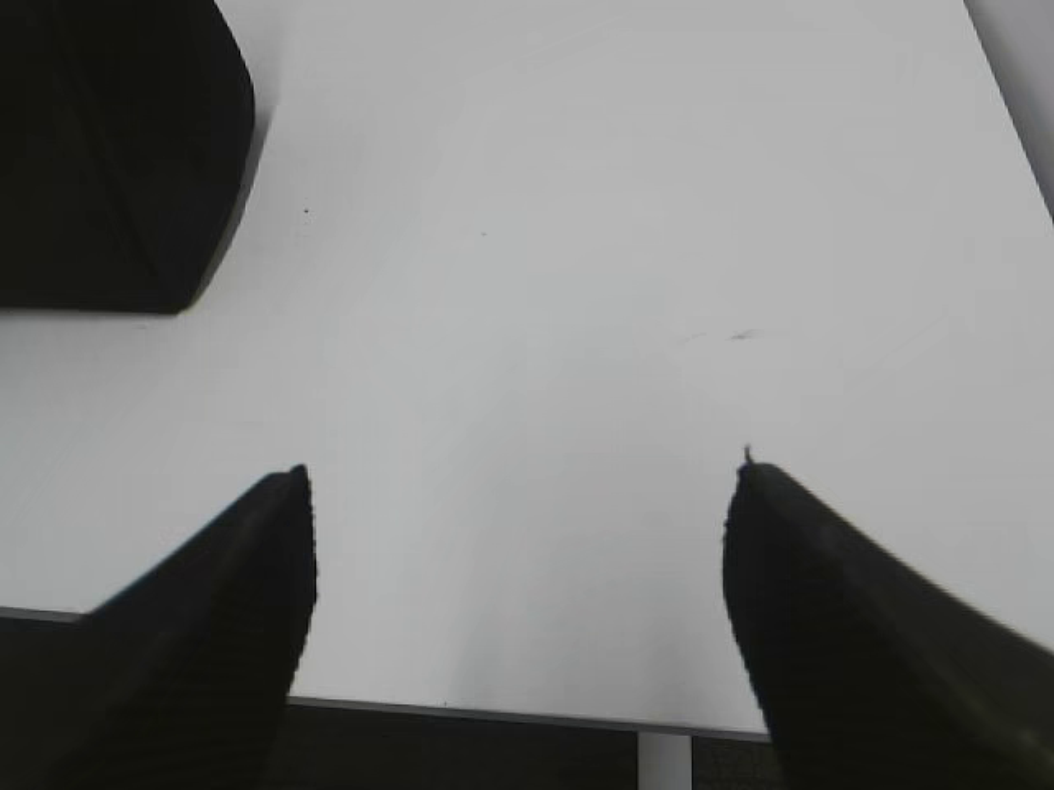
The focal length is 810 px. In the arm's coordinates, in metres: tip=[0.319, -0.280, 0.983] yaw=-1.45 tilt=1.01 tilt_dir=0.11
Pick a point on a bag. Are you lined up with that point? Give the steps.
Bag: at (116, 148)
Where the gripper would land if lowered vertically: (511, 754)
Error right in the picture ~ -0.163 m
Error up in the picture ~ 0.220 m
Picture right, in the arm's axes = (cos(yaw), sin(yaw)) = (cos(-1.45), sin(-1.45)) = (0.121, -0.993)
Picture up, in the arm's axes = (-sin(yaw), cos(yaw)) = (0.993, 0.121)
Move = error right * picture right + error up * picture up = -0.163 * (0.121, -0.993) + 0.220 * (0.993, 0.121) = (0.199, 0.188) m
New position = tip + move = (0.319, -0.280) + (0.199, 0.188) = (0.518, -0.092) m
Length of the move = sqrt(0.199**2 + 0.188**2) = 0.274 m
Lined up (within 0.02 m)? 0.274 >= 0.02, so no
